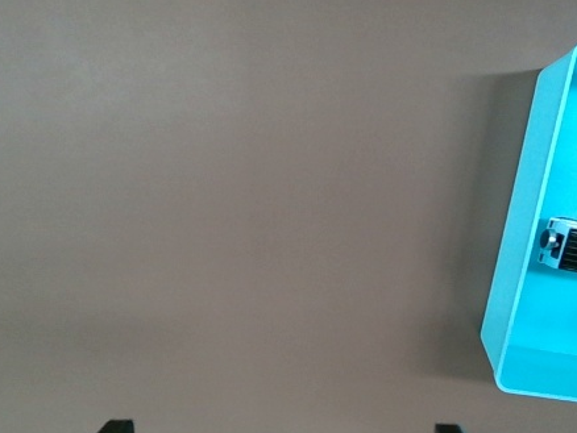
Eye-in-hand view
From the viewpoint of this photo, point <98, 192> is fifty-eight centimetres away.
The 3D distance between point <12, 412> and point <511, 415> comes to sixty-one centimetres.
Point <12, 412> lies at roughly sixty-four centimetres from the camera.
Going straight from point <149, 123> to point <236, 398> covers thirty-three centimetres.
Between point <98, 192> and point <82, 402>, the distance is twenty-six centimetres.
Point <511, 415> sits fifty-six centimetres from the camera.
